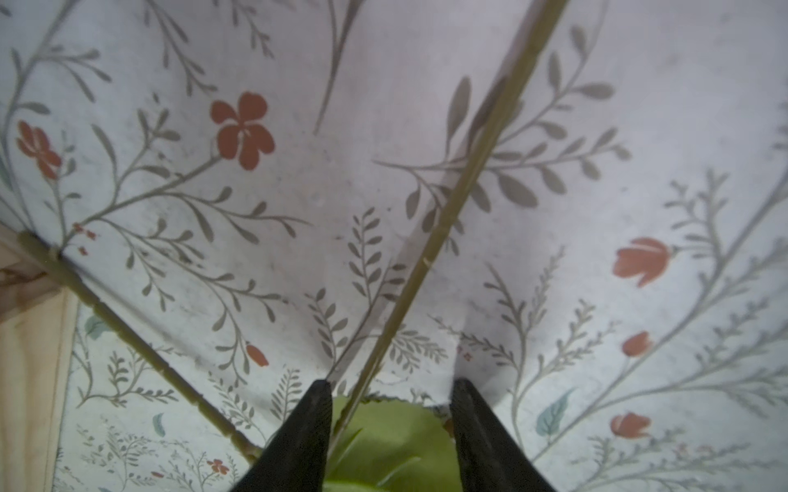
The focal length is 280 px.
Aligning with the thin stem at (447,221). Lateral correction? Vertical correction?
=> 0.014 m right, 0.060 m up
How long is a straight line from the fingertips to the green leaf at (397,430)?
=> 0.020 m
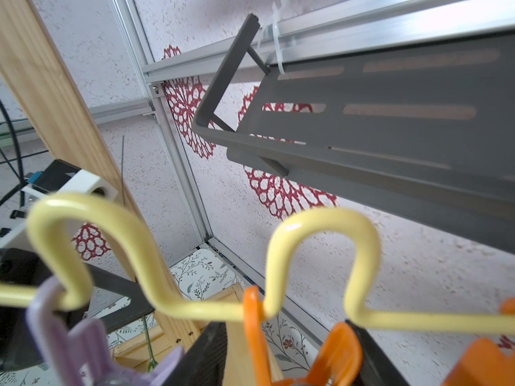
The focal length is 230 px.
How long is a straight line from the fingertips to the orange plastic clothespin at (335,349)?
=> 0.021 m
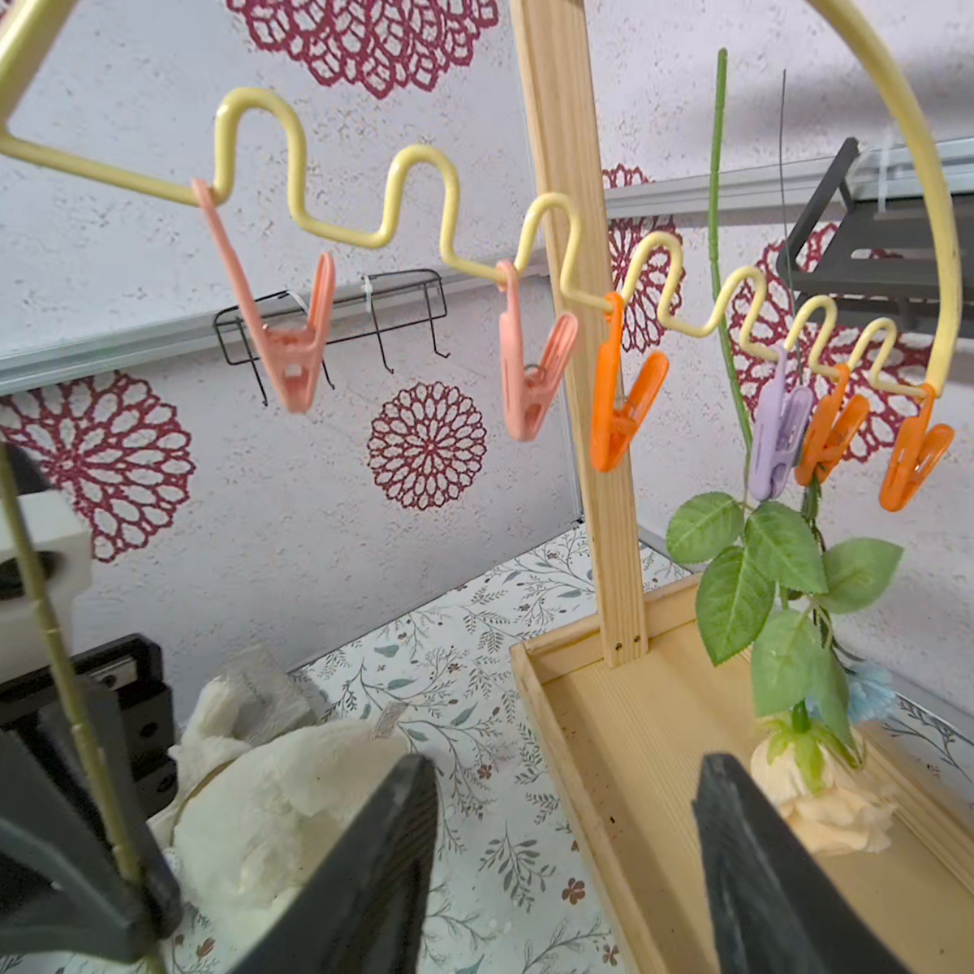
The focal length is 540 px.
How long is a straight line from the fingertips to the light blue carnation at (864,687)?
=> 0.275 m
